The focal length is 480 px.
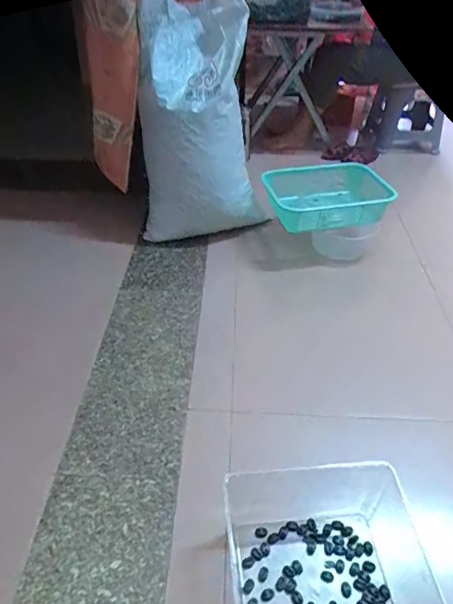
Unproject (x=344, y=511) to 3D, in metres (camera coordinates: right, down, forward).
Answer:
(0.230, 0.409, 0.942)

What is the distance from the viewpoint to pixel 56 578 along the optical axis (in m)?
0.84

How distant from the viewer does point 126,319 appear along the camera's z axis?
1403 mm

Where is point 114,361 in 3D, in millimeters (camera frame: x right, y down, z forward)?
(-292, 154, 1264)

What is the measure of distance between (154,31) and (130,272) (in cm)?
79.3

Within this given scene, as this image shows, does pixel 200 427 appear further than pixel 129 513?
Yes

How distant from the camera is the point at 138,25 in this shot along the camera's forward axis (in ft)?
5.30

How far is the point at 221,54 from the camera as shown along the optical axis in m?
1.65

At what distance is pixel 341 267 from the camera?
158.4cm

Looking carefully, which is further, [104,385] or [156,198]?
[156,198]

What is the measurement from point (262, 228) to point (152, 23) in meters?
0.76

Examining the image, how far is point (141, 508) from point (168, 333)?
0.53 m

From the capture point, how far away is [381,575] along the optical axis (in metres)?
0.86

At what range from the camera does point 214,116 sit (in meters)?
1.59

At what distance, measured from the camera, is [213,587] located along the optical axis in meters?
0.82

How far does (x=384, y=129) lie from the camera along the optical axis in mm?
2593

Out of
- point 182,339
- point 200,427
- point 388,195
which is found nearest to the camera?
point 200,427

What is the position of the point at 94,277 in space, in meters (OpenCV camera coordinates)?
(-0.355, -0.065, 1.295)

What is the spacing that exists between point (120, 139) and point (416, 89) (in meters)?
1.66

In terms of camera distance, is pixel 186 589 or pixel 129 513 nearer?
pixel 186 589

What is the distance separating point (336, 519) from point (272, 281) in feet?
2.62

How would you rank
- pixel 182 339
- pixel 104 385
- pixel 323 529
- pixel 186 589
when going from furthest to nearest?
pixel 182 339 > pixel 104 385 > pixel 323 529 > pixel 186 589

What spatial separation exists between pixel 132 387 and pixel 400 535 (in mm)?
675
